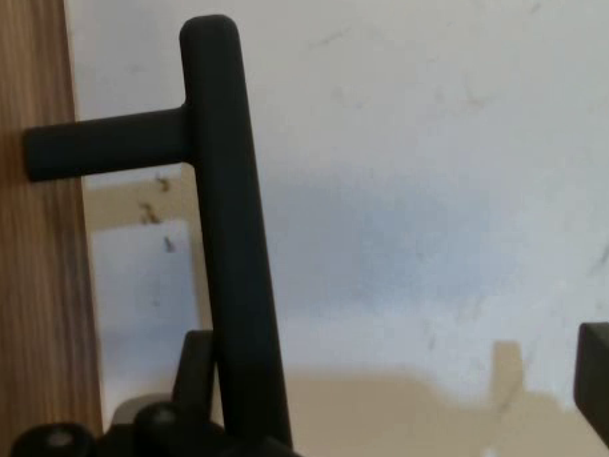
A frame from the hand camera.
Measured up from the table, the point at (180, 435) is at thirteen centimetres.
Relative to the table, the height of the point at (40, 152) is seven centimetres.
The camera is twenty-six centimetres above the table.
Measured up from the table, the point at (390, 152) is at zero centimetres.
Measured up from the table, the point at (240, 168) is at eight centimetres.
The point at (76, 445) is fourteen centimetres above the table.
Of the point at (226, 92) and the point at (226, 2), the point at (226, 92) is higher.
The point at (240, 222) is eight centimetres above the table.
